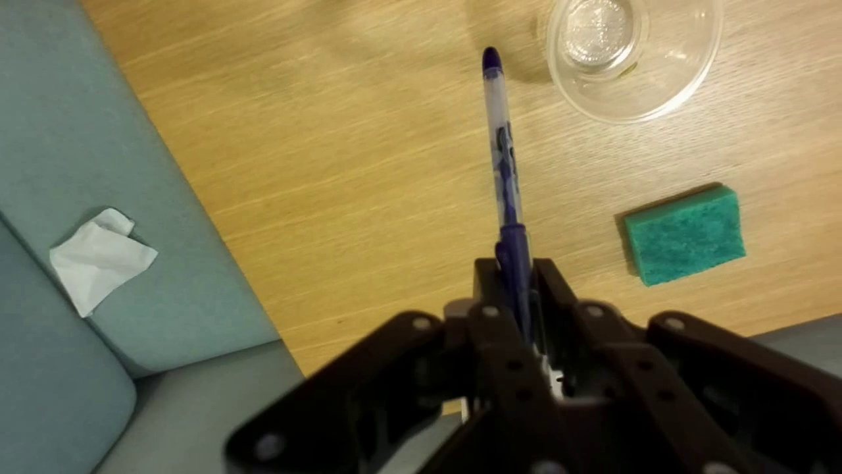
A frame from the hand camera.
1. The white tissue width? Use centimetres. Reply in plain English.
Roughly 10.0 cm.
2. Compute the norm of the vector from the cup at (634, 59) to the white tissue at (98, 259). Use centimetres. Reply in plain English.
Approximately 73.9 cm.
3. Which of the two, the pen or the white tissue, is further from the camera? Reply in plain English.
The white tissue is more distant.
